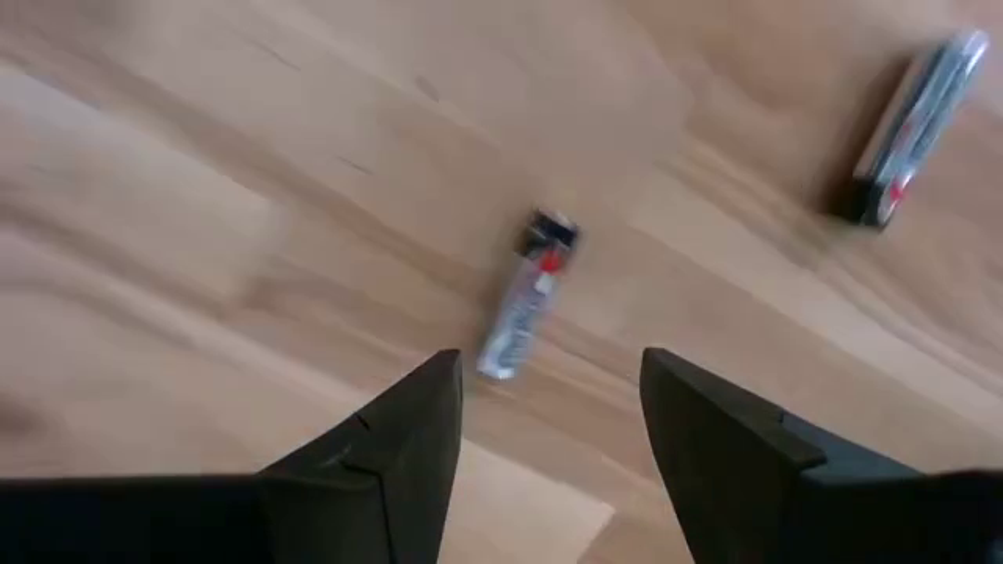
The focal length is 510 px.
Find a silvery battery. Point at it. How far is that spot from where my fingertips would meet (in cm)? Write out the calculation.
Where the fingertips would meet: pixel (560, 370), depth: about 10.9 cm
Silvery battery: pixel (942, 71), depth: about 13.5 cm
Forward = object depth - fingertip depth = 13.5 - 10.9 = 2.6 cm
Right of the fingertips: about 10.5 cm
Down from the fingertips: about -7.5 cm
Distance = sqrt(forward^2 + right^2 + down^2) = sqrt(2.6^2 + 10.5^2 + (-7.5)^2) = 13.2 cm
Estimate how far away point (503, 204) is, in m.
0.147
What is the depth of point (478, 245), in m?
0.151
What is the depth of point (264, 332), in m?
0.157
